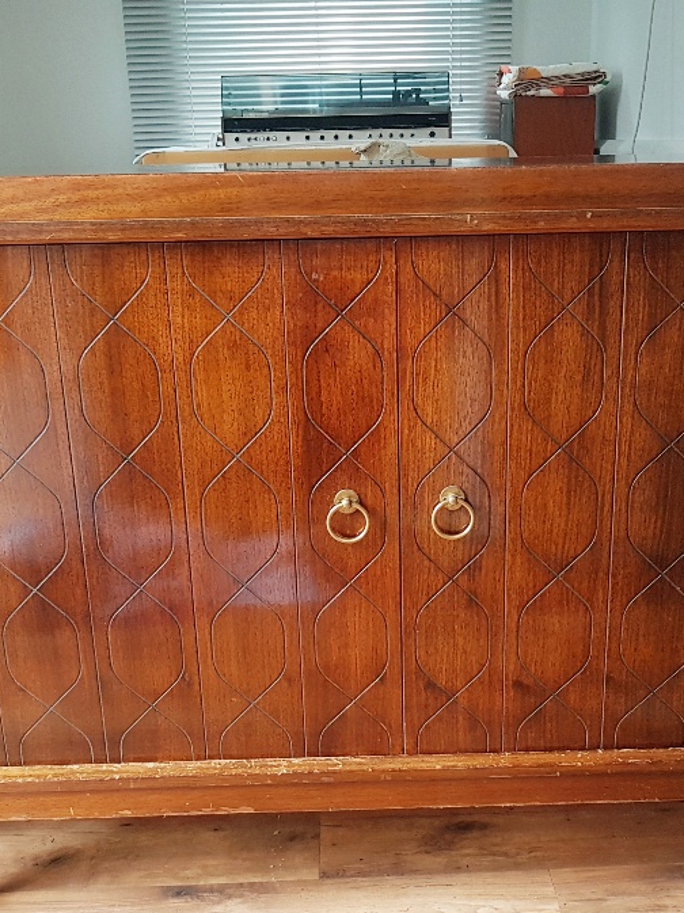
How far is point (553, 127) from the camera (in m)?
2.446
